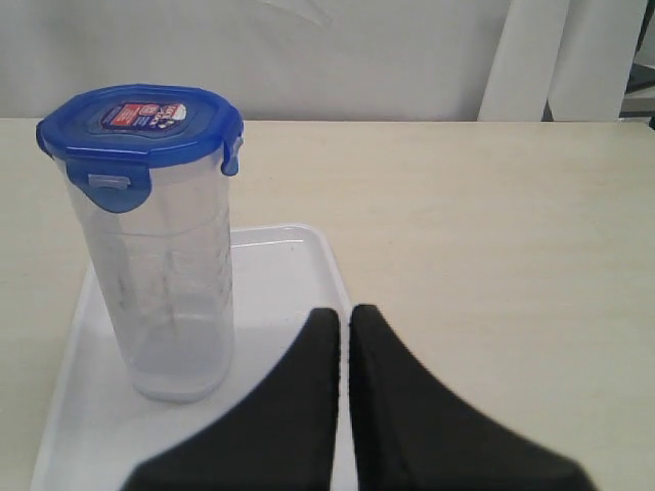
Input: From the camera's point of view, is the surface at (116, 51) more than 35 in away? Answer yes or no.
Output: no
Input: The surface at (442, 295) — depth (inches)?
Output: 16.3 in or so.
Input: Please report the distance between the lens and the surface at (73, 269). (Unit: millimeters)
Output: It's about 428 mm away.
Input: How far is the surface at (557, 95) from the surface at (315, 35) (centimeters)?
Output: Approximately 34.4 cm.
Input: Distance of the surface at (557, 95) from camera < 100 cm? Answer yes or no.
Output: yes
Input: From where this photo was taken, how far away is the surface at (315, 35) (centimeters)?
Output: 65.8 cm, roughly.
